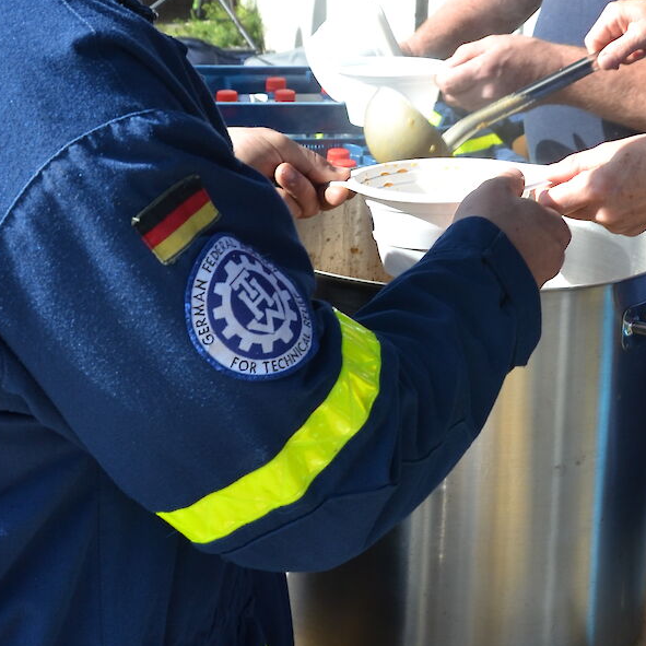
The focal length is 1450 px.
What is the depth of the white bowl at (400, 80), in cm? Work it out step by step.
Edge pixels: (339, 74), (439, 84)
Actual span: about 17.7 cm
Span in the image = sqrt((439 - 339)^2 + (84 - 74)^2) = 100 px
Depth = focal length * actual span / span in the image = 1450 * 17.7 / 100 = 256.6 cm
